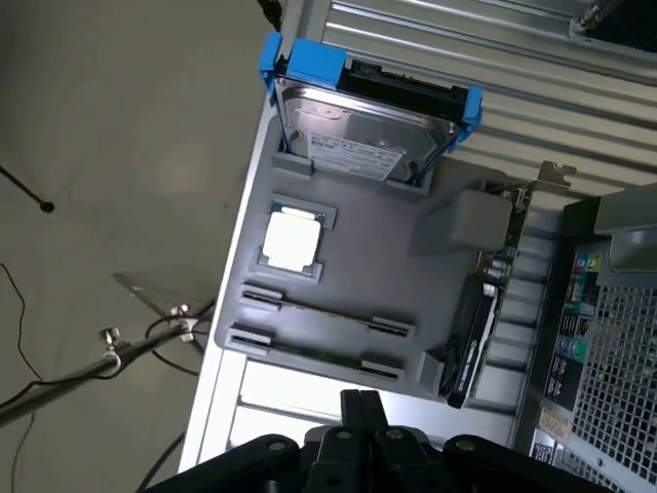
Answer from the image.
**Question:** Can you tell me which is farther away, point (254, 78) or the ram at (326, 313)?
**Answer:** Point (254, 78).

**Question:** How far away does point (394, 175) sit from the point where this was shot in cm?
**Answer:** 30.5 centimeters.

**Question:** Check whether the distance from the camera to the grey tray at (395, 269) is below 80 centimeters.
**Answer:** Yes.

**Question:** Looking at this photo, what's the depth of point (95, 26) in cm?
**Answer:** 124.5 centimeters.

**Question:** camera to point (529, 302) distance pls
In cm, please.
**Answer:** 35.6 centimeters.

**Question:** Which one is less deep in the scene, point (37, 116) or point (557, 153)?
**Answer:** Point (557, 153).

**Question:** Is the camera more than 80 centimeters away from point (470, 85)?
**Answer:** No.

